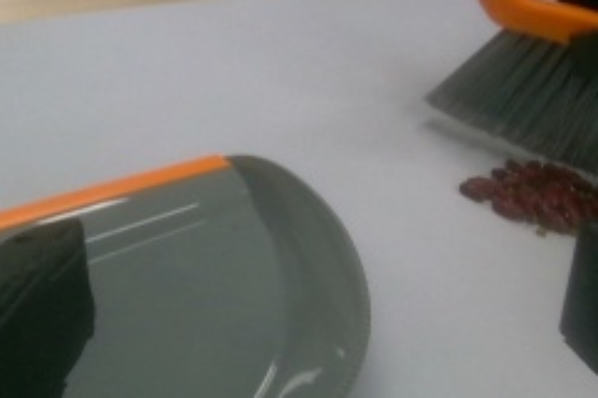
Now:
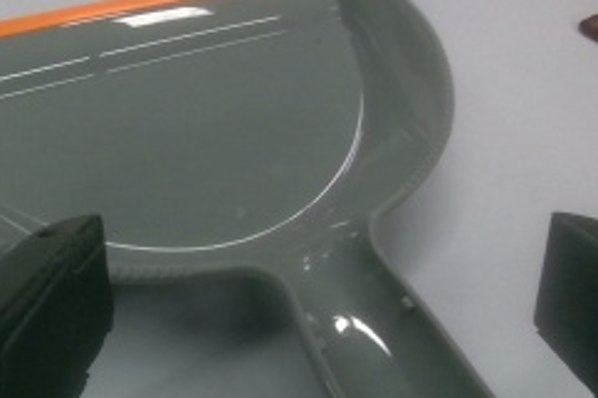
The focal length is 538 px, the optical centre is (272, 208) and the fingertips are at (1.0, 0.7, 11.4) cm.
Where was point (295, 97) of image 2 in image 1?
[221, 289]
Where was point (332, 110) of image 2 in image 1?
[257, 300]
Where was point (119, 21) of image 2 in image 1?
[42, 223]
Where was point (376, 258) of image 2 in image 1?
out of view
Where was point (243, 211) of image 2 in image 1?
out of view
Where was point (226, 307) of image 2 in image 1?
out of view
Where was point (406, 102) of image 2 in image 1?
[324, 286]
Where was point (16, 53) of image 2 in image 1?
out of view
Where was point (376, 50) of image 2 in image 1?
[289, 234]
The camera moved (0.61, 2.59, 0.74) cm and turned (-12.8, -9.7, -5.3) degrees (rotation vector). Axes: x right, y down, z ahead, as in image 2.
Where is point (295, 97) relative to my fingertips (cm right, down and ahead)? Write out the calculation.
Match in image 1: (221, 289)
Lens distortion: small
Without the rotation = (221, 289) rotated by (12.8, 9.7, 5.3) degrees = (311, 167)
Shift in y = 167 - 97 = 70 px
Pixels from centre = 167 - 208 = -41 px
Depth = (focal length * move down - pixels from centre * move ahead) / shift = (538 * 2.59 - (-41) * 0.74) / 70 = (1393.42 - (-30.34)) / 70 = 1423.76 / 70 = 20.3 cm
Right of the camera = (x - centre x) * depth / focal length = (295 - 272) * 20.3 / 538 = 0.9 cm
Down from the camera = (y - centre y) * depth / focal length = (97 - 208) * 20.3 / 538 = -4.2 cm
Offset = (right, down, depth) - fingertips = (0.9, -4.2, 20.3) - (1.0, 0.7, 11.4) = (-0.1, -4.9, 8.9) cm
Would the fingertips close on that exact spot? no
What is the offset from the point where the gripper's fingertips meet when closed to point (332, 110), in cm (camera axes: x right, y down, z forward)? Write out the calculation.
Match in image 1: (257, 300)
Lens distortion: small
Without the rotation = (257, 300) rotated by (12.8, 9.7, 5.3) degrees = (346, 182)
Shift in y = 182 - 110 = 72 px
Pixels from centre = 182 - 208 = -26 px
Depth = (focal length * move down - pixels from centre * move ahead) / shift = (538 * 2.59 - (-26) * 0.74) / 72 = (1393.42 - (-19.24)) / 72 = 1412.66 / 72 = 19.6 cm
Right of the camera = (x - centre x) * depth / focal length = (332 - 272) * 19.6 / 538 = 2.2 cm
Down from the camera = (y - centre y) * depth / focal length = (110 - 208) * 19.6 / 538 = -3.6 cm
Offset = (right, down, depth) - fingertips = (2.2, -3.6, 19.6) - (1.0, 0.7, 11.4) = (1.2, -4.3, 8.2) cm
Would the fingertips close on that exact spot? no
